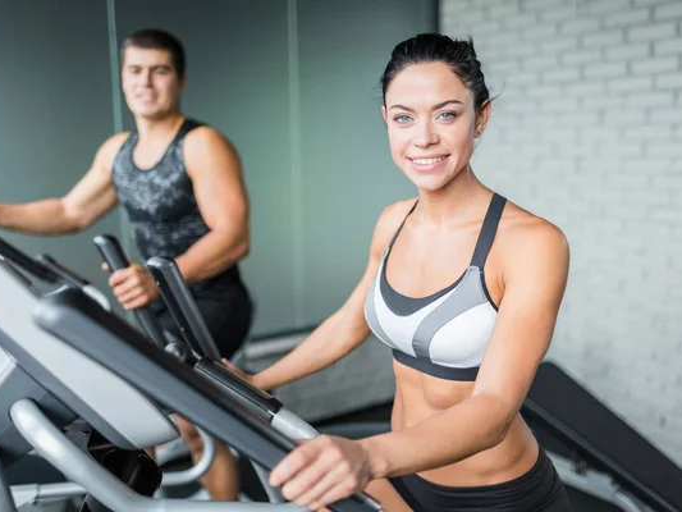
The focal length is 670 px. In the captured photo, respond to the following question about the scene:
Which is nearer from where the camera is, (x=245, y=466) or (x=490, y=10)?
(x=245, y=466)

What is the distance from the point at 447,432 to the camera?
0.83 m

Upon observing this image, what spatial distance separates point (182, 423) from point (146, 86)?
3.35 feet

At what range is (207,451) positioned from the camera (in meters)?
1.84

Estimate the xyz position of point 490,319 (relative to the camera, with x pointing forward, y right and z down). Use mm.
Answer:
(1087, 241, 102)

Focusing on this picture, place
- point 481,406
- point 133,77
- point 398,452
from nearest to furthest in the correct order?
1. point 398,452
2. point 481,406
3. point 133,77

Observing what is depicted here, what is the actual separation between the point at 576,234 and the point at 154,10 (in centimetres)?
202

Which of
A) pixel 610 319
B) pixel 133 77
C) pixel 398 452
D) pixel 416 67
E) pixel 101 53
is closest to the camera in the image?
pixel 398 452

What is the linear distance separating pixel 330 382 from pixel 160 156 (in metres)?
1.65

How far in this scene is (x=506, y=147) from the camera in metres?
3.28

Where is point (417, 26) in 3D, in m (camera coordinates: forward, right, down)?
(3.38, 0.39, -1.15)

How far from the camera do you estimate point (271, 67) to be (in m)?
2.86

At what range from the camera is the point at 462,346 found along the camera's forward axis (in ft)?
3.64

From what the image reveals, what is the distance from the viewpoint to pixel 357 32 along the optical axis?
3122mm

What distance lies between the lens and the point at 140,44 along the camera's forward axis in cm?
206

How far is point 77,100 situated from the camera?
2.42m

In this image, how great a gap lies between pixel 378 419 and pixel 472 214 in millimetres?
2306

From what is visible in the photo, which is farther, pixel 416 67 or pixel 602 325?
pixel 602 325

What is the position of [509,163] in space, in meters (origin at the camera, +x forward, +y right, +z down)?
(3.27, 0.82, -0.45)

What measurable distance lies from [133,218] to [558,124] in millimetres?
1948

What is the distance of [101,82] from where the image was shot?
2460 mm

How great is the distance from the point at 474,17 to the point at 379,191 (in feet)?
3.22

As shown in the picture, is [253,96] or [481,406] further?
[253,96]
